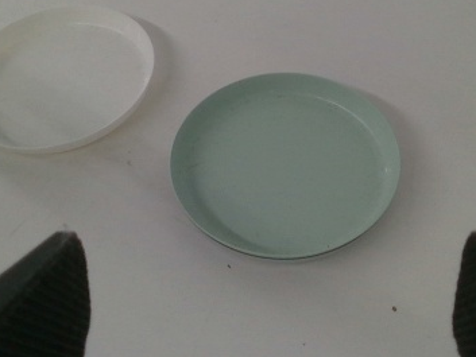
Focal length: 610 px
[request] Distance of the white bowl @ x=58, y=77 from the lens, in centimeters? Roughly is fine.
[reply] 60 cm
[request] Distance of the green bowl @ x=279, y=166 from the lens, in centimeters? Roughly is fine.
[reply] 52 cm
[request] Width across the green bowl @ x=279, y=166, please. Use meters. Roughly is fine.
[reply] 0.19 m
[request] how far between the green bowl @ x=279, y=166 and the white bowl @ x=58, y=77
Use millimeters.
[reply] 240 mm
